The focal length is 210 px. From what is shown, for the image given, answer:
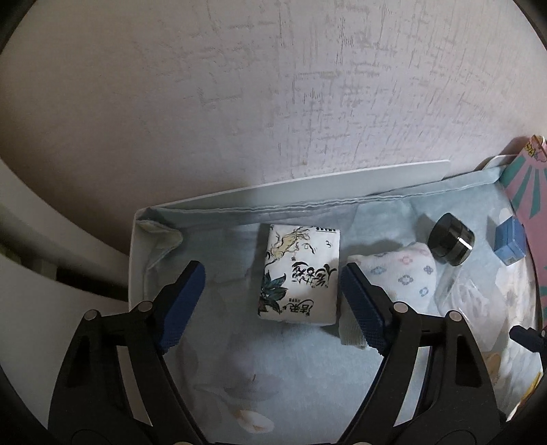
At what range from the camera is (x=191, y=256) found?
17.8 centimetres

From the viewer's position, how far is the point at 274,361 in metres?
0.131

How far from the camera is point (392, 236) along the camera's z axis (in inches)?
6.68

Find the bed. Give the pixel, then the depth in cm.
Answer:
(308, 370), 12.6 cm

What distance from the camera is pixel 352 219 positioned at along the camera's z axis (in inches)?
7.21

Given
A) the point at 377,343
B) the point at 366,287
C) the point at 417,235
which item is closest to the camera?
the point at 377,343

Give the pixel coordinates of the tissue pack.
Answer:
[301, 274]

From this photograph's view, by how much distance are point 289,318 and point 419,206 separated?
17.1 cm

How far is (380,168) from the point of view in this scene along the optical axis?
0.543 feet

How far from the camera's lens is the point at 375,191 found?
0.192 m

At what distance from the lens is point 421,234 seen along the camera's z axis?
16.7 cm

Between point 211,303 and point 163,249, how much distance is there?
6.8 cm

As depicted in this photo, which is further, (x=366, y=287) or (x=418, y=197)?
(x=418, y=197)

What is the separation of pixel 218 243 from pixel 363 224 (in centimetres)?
13.2

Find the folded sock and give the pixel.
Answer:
(400, 277)

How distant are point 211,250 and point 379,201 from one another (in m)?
0.166

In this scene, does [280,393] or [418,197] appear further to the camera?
[418,197]

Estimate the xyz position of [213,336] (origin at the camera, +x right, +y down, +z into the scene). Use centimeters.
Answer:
(-4.7, 9.2, 14.2)

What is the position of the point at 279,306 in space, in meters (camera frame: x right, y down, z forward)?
(0.004, 0.061, 0.138)

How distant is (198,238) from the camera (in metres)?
0.186
